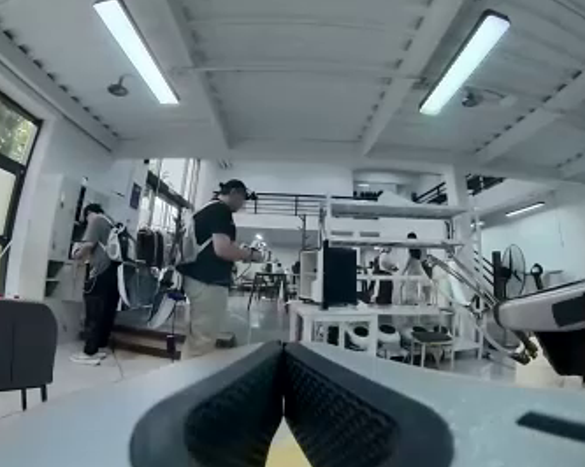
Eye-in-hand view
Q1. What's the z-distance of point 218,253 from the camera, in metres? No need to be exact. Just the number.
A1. 1.7

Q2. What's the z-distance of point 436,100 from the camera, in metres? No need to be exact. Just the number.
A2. 2.1

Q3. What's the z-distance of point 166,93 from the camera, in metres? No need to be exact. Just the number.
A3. 2.0

